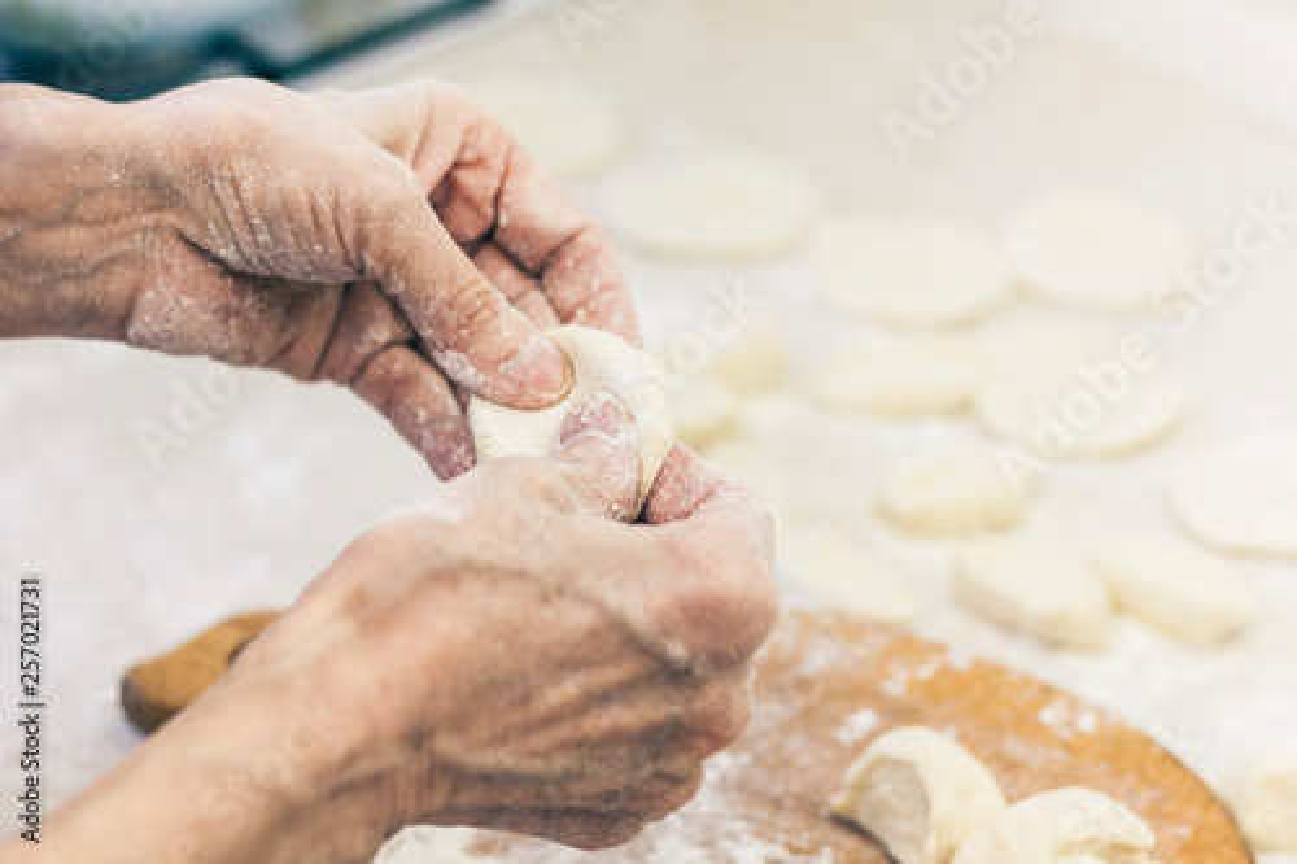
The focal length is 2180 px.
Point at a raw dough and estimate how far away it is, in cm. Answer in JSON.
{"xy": [714, 208], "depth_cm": 82.9}
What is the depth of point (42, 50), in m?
0.738
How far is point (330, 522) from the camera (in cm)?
69.5
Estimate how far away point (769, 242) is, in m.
0.810
